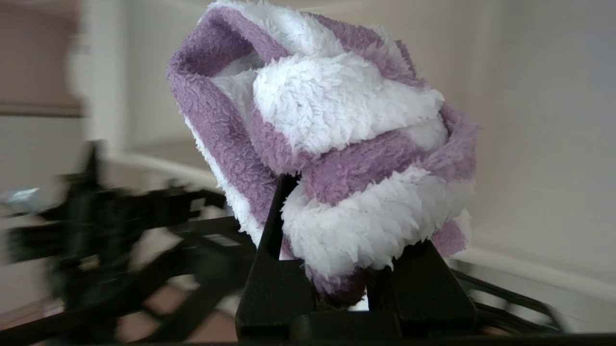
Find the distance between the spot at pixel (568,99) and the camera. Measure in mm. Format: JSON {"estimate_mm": 292}
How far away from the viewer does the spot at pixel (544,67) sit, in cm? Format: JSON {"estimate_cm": 29.9}
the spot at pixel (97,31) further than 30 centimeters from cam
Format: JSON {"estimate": true}
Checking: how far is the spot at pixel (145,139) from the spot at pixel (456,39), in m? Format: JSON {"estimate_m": 0.571}
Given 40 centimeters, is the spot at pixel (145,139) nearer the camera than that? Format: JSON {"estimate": false}
